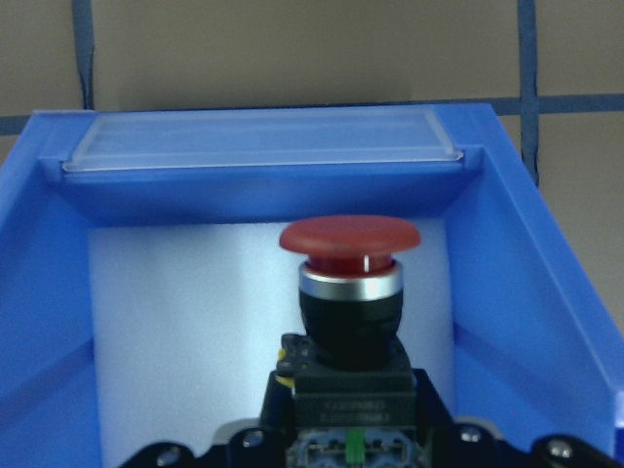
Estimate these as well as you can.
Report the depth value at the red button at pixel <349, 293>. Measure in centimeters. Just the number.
13.1
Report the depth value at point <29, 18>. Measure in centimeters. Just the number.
23.5
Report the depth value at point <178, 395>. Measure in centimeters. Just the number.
22.1
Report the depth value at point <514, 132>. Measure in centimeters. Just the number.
25.0
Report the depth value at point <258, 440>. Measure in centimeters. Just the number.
10.9
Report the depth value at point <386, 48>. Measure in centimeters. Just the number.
24.4
